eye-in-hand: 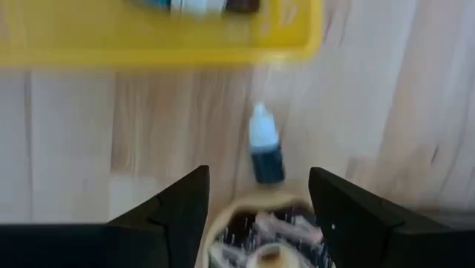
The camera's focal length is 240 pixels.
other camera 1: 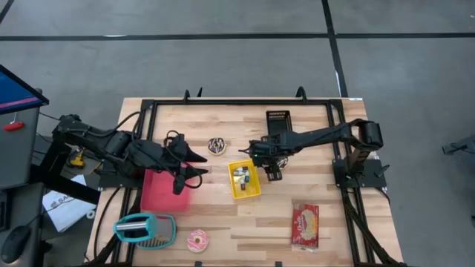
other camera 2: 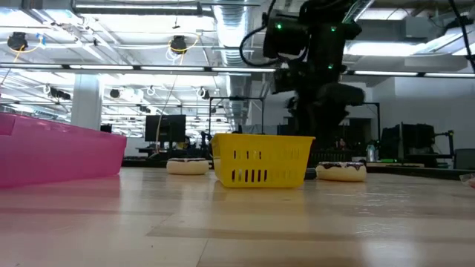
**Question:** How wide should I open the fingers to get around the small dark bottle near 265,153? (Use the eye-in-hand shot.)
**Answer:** 20 millimeters

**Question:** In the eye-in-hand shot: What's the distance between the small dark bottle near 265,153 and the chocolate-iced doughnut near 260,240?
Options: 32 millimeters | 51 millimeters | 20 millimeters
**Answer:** 51 millimeters

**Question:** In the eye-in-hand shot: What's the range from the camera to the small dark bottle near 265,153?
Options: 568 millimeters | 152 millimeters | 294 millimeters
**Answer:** 152 millimeters

